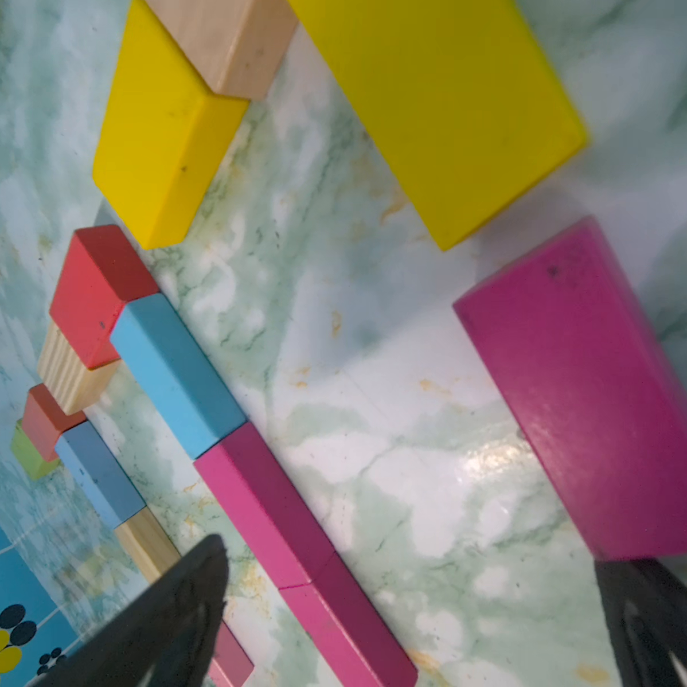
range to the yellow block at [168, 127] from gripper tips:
117 millimetres
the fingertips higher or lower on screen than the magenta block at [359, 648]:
higher
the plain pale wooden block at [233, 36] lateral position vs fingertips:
left: 37 millimetres
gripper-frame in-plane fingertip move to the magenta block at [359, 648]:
left: 17 millimetres / down: 76 millimetres
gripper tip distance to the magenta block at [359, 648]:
80 millimetres
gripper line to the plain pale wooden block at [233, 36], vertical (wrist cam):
up: 105 millimetres
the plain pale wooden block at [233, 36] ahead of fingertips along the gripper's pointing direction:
37 millimetres
